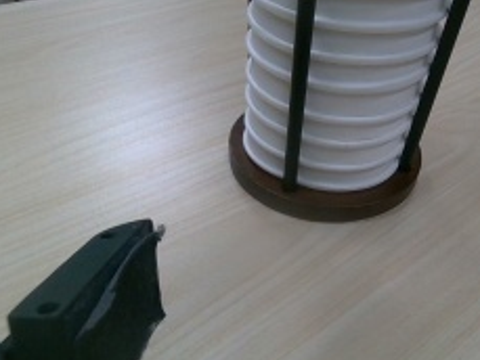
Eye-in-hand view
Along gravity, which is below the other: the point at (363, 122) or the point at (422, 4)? point at (363, 122)
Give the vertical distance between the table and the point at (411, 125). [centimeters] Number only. 4.0
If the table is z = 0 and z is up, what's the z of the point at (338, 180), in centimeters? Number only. 1.9
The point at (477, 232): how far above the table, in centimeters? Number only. 0.0
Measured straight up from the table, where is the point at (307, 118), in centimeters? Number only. 5.3
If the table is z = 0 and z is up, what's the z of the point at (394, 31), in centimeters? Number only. 9.2
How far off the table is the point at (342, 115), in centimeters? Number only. 5.6
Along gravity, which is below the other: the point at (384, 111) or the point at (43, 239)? point at (43, 239)
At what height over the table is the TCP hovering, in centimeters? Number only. 7.5
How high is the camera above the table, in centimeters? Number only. 15.9
